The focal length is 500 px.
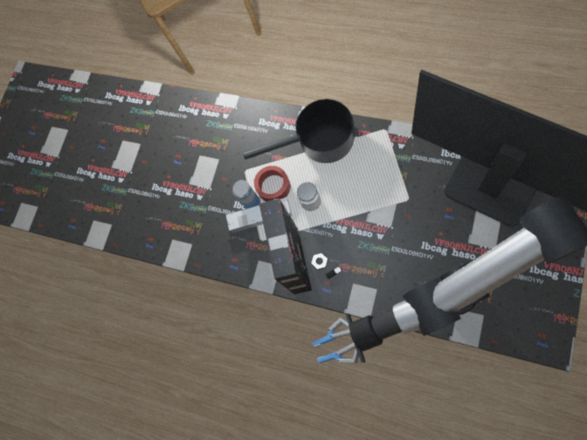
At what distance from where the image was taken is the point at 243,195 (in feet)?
4.603

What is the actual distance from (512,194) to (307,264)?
606 mm

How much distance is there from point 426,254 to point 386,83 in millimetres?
1129

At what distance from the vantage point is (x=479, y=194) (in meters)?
1.422

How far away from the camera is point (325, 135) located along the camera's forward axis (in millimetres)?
1553

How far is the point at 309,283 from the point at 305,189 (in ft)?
0.877

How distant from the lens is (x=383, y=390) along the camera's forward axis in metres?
1.934

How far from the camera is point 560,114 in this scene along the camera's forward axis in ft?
6.932

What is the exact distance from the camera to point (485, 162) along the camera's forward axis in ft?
4.309

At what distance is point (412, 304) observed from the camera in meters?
1.017

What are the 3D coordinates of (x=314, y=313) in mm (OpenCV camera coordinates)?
(84, 385, 2056)

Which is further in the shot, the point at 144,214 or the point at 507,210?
the point at 144,214

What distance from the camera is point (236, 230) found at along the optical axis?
150.2cm

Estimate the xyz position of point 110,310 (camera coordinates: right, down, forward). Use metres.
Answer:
(-0.812, 0.401, 2.204)

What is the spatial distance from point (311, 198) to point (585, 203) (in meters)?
0.681

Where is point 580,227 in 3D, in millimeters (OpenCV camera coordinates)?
(474, 12, 839)

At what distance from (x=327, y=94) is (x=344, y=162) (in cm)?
89.0

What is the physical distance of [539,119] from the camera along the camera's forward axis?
3.360 ft

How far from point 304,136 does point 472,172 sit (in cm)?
50.7
